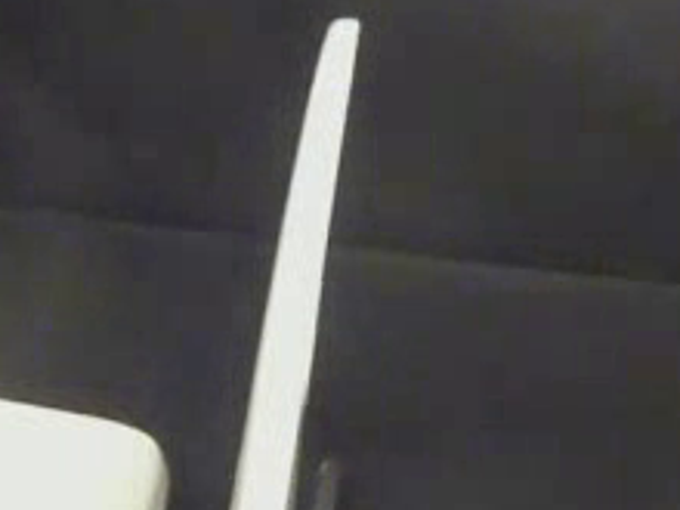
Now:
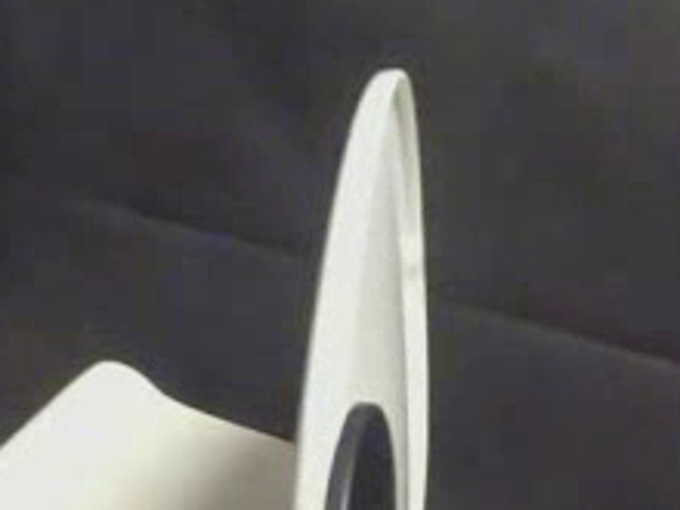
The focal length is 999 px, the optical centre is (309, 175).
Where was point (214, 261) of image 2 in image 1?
[9, 234]
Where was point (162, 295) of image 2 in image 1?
out of view
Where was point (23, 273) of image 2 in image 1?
out of view
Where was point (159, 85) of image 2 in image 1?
out of view
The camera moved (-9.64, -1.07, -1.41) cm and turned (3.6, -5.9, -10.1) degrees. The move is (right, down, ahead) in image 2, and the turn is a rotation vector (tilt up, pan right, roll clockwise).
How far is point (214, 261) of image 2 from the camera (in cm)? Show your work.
In image 1: (9, 234)
Lens distortion: too large to triangulate
Estimated depth ≈ 89.2 cm
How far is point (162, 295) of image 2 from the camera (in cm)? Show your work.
In image 1: out of view, so can't triangulate
Estimated depth ≈ 91.1 cm
